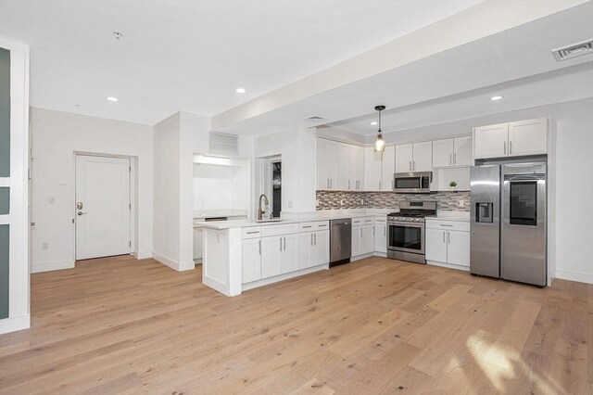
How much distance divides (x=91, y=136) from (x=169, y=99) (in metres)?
2.26

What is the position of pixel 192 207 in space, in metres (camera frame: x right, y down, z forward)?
(-1.93, 0.18, 5.39)

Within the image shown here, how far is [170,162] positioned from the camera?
5594 millimetres

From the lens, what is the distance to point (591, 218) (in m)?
4.39

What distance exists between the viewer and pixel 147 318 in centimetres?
326

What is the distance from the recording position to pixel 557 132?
4.66m

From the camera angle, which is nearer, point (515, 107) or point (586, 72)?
point (586, 72)

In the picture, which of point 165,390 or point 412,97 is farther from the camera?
point 412,97

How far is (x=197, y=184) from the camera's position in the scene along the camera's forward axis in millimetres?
6215

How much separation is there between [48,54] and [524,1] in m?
4.47

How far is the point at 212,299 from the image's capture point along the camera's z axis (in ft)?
12.6

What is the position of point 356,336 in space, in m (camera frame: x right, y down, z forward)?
(0.58, 1.35, 2.83)

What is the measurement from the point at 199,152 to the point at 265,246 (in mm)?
2383

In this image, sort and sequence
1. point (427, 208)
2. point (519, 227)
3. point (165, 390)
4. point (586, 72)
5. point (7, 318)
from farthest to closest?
point (427, 208) > point (519, 227) > point (586, 72) > point (7, 318) > point (165, 390)

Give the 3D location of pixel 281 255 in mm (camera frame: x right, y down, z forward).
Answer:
(-238, 901, 4527)

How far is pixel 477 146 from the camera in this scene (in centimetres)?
489

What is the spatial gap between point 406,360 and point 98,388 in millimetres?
2354

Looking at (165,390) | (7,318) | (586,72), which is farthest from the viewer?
(586,72)

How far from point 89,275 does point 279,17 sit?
502cm

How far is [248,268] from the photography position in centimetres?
411

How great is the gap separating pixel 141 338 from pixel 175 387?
947mm

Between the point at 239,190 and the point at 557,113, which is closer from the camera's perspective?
the point at 557,113

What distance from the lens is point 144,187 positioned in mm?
6207
